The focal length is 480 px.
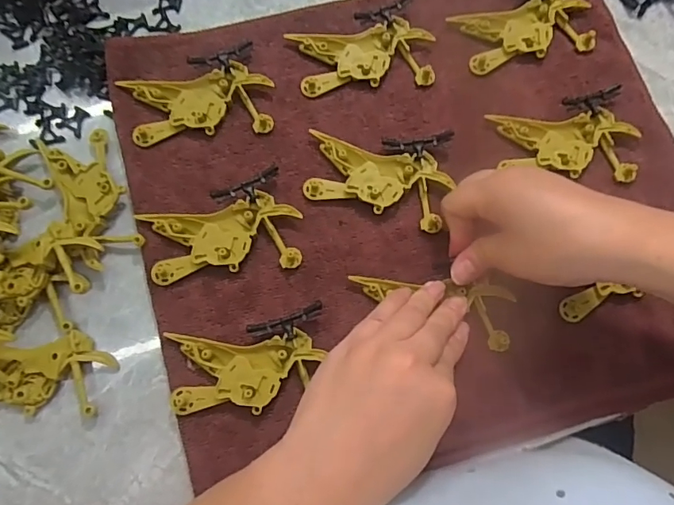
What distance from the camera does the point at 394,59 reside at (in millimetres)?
362

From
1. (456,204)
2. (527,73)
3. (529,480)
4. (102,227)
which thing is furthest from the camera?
(527,73)

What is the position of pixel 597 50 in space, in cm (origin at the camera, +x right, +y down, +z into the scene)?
(20.1, -15.6, 36.9)

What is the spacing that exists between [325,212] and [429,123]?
4.11 inches

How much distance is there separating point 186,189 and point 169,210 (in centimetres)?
1.9

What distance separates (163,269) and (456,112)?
238 millimetres

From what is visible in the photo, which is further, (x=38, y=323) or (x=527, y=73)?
(x=527, y=73)

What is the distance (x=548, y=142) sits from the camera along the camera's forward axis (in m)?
0.344

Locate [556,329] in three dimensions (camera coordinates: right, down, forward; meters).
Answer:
(0.147, 0.052, 0.323)

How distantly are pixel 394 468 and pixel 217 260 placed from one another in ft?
0.553

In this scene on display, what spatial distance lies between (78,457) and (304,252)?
192 mm

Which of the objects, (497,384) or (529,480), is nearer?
(529,480)

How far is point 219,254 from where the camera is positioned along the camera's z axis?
31.9 centimetres

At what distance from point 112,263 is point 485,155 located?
0.895 ft

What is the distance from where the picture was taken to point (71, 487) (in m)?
0.299

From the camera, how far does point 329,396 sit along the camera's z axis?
24.5 centimetres

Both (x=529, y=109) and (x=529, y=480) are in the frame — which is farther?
(x=529, y=109)

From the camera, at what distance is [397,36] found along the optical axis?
14.09 inches

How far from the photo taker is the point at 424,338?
0.862 ft

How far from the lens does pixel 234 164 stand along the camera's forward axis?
1.114 ft

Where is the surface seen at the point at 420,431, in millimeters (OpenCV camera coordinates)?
(41, 87, 235)

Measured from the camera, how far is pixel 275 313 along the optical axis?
31.8 centimetres

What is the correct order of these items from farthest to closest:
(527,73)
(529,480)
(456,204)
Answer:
(527,73), (456,204), (529,480)
